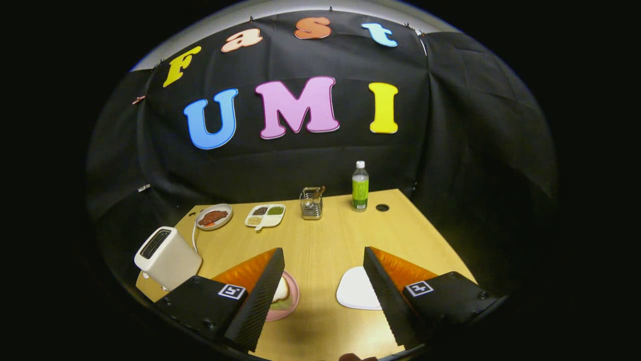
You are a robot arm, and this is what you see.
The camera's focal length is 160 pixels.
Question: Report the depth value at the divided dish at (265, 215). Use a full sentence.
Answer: The estimated depth of the divided dish at (265, 215) from the camera is 0.624 metres.

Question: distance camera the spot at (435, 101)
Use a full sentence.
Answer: The camera's distance to the spot at (435, 101) comes out to 0.619 metres.

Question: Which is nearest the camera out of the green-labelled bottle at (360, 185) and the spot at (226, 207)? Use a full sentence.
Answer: Of the two, the green-labelled bottle at (360, 185) and the spot at (226, 207), the one nearest the camera is the green-labelled bottle at (360, 185).

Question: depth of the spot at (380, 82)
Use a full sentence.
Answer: As far as I can tell, the spot at (380, 82) is 0.595 metres from the camera.

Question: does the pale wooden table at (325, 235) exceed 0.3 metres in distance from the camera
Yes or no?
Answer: Yes.

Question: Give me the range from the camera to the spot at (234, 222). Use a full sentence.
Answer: The camera is separated from the spot at (234, 222) by 0.615 metres.

